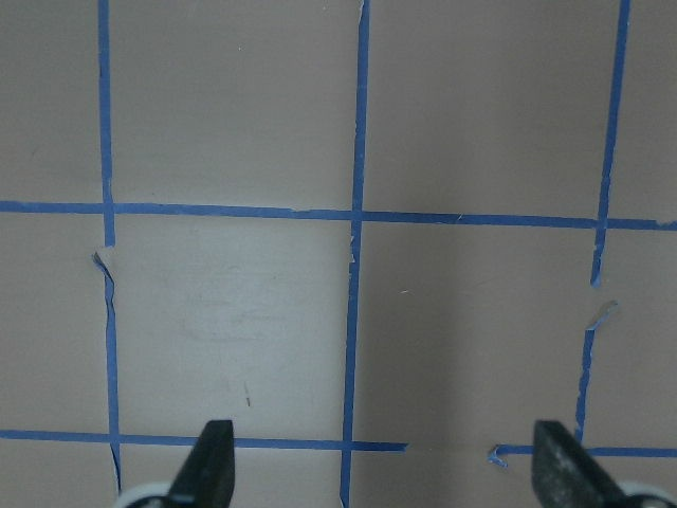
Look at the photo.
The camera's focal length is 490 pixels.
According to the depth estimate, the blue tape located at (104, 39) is 456mm from the camera.
